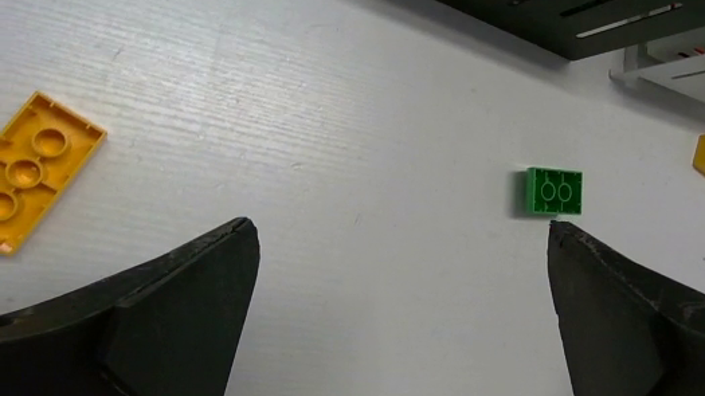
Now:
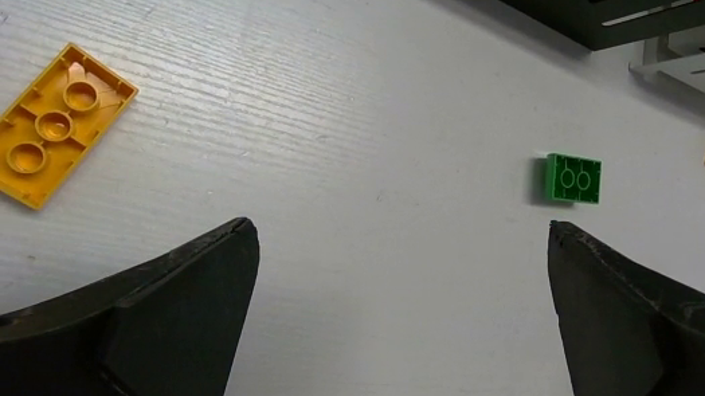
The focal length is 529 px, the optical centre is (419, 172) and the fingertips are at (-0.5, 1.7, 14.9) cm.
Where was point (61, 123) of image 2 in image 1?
[34, 167]
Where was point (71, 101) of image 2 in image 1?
[42, 146]
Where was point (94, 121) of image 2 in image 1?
[65, 165]
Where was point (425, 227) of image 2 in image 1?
[405, 247]
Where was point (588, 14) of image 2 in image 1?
[561, 26]
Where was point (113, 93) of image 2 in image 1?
[83, 135]
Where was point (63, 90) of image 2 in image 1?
[32, 137]
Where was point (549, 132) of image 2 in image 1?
[529, 144]
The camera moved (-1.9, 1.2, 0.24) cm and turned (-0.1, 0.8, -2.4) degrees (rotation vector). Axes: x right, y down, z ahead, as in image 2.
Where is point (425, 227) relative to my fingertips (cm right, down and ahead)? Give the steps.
In image 1: (405, 247)
Lens distortion: small
Corrected for the turn = (405, 247) rotated by (0.1, -0.8, 2.4) degrees = (395, 245)
Disparity in x = 395 - 425 = -30 px
Pixels from centre = 395 - 419 = -24 px
Depth = (focal length * move right - pixels from centre * move ahead) / disparity = (529 * (-1.9) - (-24) * 0.24) / (-30) = (-1005.1 - (-5.76)) / (-30) = -999.34 / (-30) = 33.3 cm
Right of the camera = (x - centre x) * depth / focal length = (425 - 419) * 33.3 / 529 = 0.4 cm
Down from the camera = (y - centre y) * depth / focal length = (227 - 172) * 33.3 / 529 = 3.5 cm
Offset = (right, down, depth) - fingertips = (0.4, 3.5, 33.3) - (-0.5, 1.7, 14.9) = (0.9, 1.8, 18.4) cm
Between the fingers? no
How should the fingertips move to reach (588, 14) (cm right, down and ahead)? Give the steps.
In image 1: (561, 26)
Lens distortion: small
Corrected for the turn = (561, 26) rotated by (0.1, -0.8, 2.4) degrees = (559, 31)
Disparity in x = 559 - 588 = -29 px
Pixels from centre = 559 - 419 = 140 px
Depth = (focal length * move right - pixels from centre * move ahead) / disparity = (529 * (-1.9) - 140 * 0.24) / (-29) = (-1005.1 - 33.6) / (-29) = -1038.7 / (-29) = 35.8 cm
Right of the camera ≈ 11.6 cm
Down from the camera ≈ -10.9 cm
Offset = (right, down, depth) - fingertips = (11.6, -10.9, 35.8) - (-0.5, 1.7, 14.9) = (12.1, -12.6, 20.9) cm
Between the fingers? no
